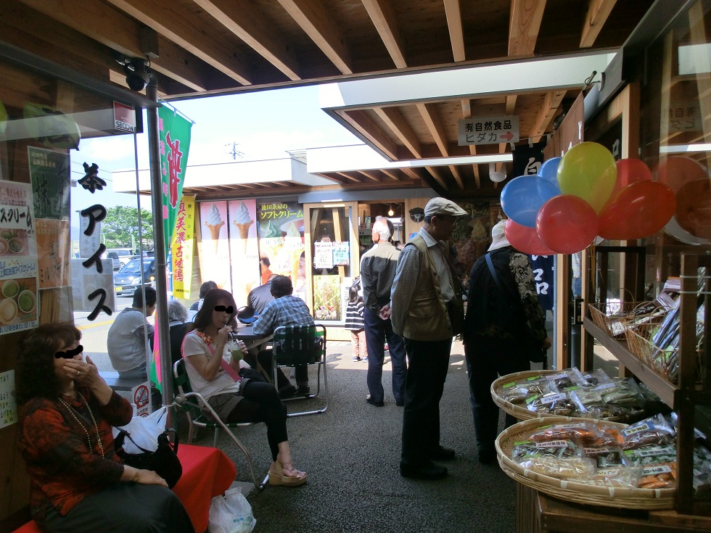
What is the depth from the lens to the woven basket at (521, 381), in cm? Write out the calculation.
Opposite edges: (491, 384), (560, 372)
Physical size across the line of sight: about 31.5 cm
Size in the image = sqrt((560 - 491)^2 + (384 - 372)^2) = 70 px
Focal length: about 460 px
Depth = focal length * physical size / size in the image = 460 * 31.5 / 70 = 207.0 cm
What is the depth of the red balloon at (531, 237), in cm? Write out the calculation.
Opposite edges: (505, 235), (555, 253)
Physical size across the line of sight: about 28.2 cm
Size in the image = sqrt((555 - 505)^2 + (253 - 235)^2) = 53 px
Depth = focal length * physical size / size in the image = 460 * 28.2 / 53 = 244.8 cm
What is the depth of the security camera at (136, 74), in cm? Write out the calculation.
Opposite edges: (136, 57), (136, 92)
Physical size across the line of sight: about 20.3 cm
Size in the image = 92 - 57 = 35 px
Depth = focal length * physical size / size in the image = 460 * 20.3 / 35 = 266.8 cm
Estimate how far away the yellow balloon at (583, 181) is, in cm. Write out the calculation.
Opposite edges: (599, 143), (572, 195)
Physical size across the line of sight: about 23.6 cm
Size in the image = sqrt((599 - 572)^2 + (195 - 143)^2) = 59 px
Depth = focal length * physical size / size in the image = 460 * 23.6 / 59 = 184.0 cm
